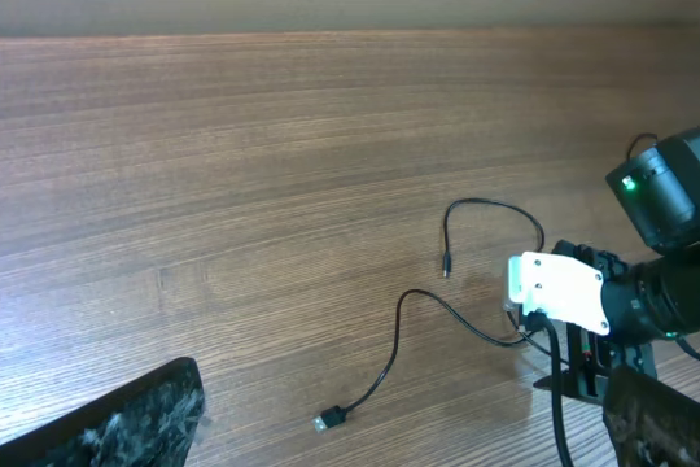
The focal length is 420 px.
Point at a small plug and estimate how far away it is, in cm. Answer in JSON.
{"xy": [332, 417], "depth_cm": 34.9}
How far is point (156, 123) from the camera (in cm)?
42.8
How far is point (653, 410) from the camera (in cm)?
7.8
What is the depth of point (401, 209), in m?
0.457
